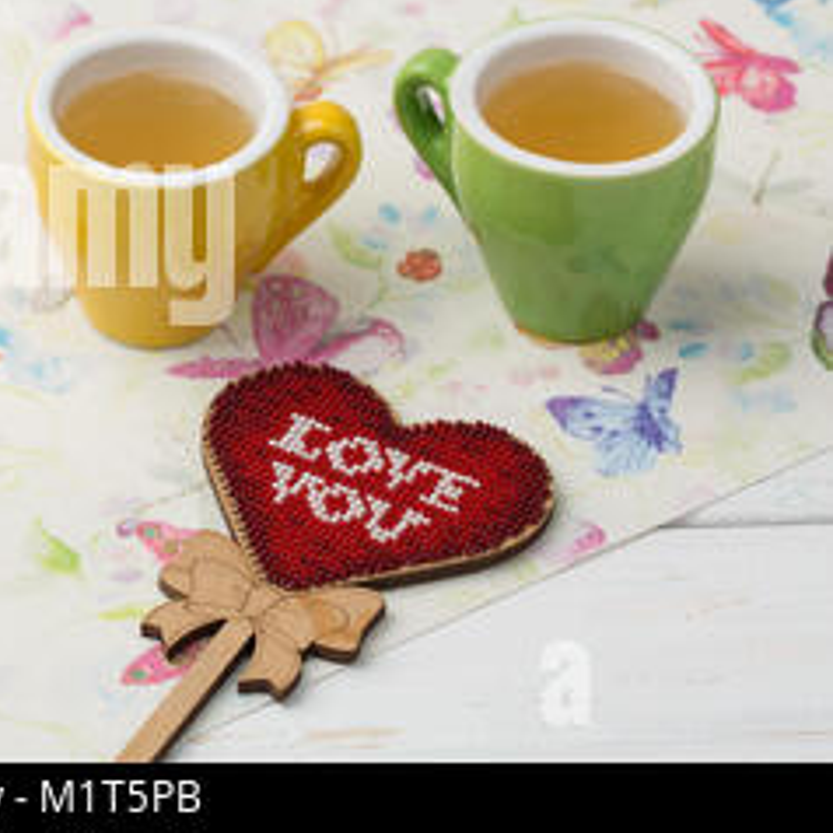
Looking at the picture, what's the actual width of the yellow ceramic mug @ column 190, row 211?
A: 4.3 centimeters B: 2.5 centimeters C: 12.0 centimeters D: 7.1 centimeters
D: 7.1 centimeters

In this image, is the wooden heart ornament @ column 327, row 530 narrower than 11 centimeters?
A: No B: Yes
B: Yes

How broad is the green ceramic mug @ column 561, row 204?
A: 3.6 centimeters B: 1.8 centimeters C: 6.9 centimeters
C: 6.9 centimeters

